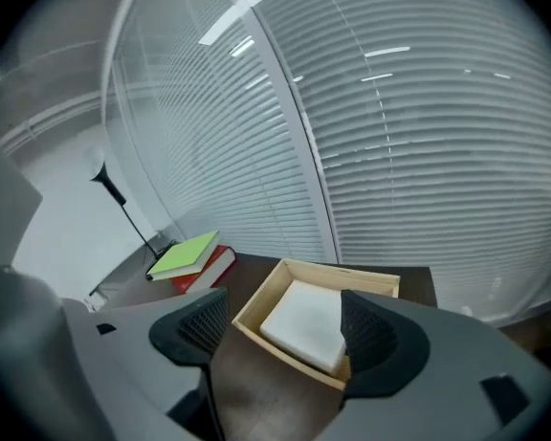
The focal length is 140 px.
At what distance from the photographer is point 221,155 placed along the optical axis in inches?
17.10

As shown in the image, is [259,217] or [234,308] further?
[259,217]

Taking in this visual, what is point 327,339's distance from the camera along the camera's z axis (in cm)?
11.7

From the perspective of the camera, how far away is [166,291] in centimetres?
38.9

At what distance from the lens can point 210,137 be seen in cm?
41.2

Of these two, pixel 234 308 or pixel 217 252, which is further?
pixel 217 252

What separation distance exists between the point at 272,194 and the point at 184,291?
0.347m

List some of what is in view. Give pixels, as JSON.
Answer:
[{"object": "tissues", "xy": [304, 326]}]

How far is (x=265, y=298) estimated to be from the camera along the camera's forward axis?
190 millimetres

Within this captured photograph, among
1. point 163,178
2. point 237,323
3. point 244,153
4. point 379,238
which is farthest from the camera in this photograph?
point 163,178

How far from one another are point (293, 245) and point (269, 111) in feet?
1.384

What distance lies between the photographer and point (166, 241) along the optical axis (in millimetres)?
1455

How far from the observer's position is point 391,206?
10.80 inches

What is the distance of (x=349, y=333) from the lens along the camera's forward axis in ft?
0.228

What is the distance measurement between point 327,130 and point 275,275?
29.4 cm

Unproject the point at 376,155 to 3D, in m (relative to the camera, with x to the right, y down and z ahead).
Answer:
(0.203, -0.131, 0.239)

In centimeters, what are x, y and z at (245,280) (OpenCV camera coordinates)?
(-7.2, 14.3, 32.6)

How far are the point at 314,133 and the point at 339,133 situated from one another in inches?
2.09
